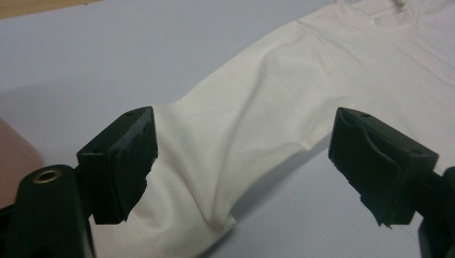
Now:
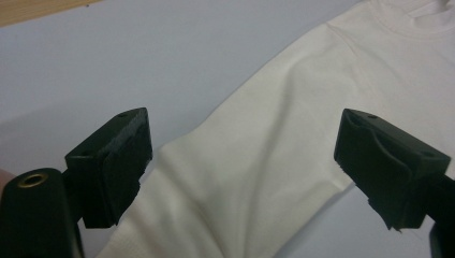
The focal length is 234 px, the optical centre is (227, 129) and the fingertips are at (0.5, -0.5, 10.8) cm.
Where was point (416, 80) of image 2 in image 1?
[377, 66]
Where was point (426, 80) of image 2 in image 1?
[385, 66]
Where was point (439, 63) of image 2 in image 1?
[396, 54]
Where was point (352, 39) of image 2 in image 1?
[320, 33]
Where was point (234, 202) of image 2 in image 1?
[209, 158]
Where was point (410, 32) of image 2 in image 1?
[371, 30]
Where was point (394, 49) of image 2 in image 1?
[357, 42]
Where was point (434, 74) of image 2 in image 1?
[392, 62]
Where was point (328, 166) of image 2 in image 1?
[296, 130]
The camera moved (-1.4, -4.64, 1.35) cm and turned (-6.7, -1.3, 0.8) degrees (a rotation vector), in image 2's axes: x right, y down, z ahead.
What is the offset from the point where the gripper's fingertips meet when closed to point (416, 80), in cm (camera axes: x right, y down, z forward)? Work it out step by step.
Match in image 1: (377, 66)
Lens distortion: small
Corrected for the turn = (377, 66) rotated by (6.7, 1.3, -0.8) degrees = (390, 32)
Shift in y = 32 - 80 = -48 px
Pixels from centre = 32 - 129 = -97 px
Depth = (focal length * move down - pixels from centre * move ahead) / shift = (234 * (-4.64) - (-97) * 1.35) / (-48) = (-1085.76 - (-130.95)) / (-48) = -954.81 / (-48) = 19.9 cm
Right of the camera ≈ 16.3 cm
Down from the camera ≈ -4.3 cm
Offset = (right, down, depth) - fingertips = (16.3, -4.3, 19.9) - (0.5, -0.5, 10.8) = (15.8, -3.8, 9.1) cm
Would the fingertips close on that exact spot? no
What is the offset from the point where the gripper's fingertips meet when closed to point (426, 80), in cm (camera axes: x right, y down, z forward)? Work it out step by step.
Match in image 1: (385, 66)
Lens distortion: small
Corrected for the turn = (385, 66) rotated by (6.7, 1.3, -0.8) degrees = (398, 32)
Shift in y = 32 - 80 = -48 px
Pixels from centre = 32 - 129 = -97 px
Depth = (focal length * move down - pixels from centre * move ahead) / shift = (234 * (-4.64) - (-97) * 1.35) / (-48) = (-1085.76 - (-130.95)) / (-48) = -954.81 / (-48) = 19.9 cm
Right of the camera ≈ 17.1 cm
Down from the camera ≈ -4.2 cm
Offset = (right, down, depth) - fingertips = (17.1, -4.2, 19.9) - (0.5, -0.5, 10.8) = (16.6, -3.7, 9.1) cm
Would the fingertips close on that exact spot? no
